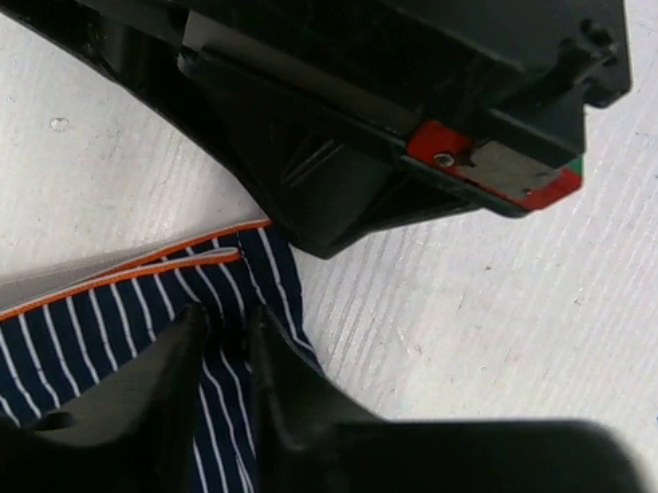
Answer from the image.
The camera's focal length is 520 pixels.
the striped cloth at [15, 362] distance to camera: 15.0cm
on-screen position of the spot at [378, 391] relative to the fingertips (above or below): below
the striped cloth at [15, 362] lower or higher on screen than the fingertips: lower
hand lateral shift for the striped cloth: 6.2cm left
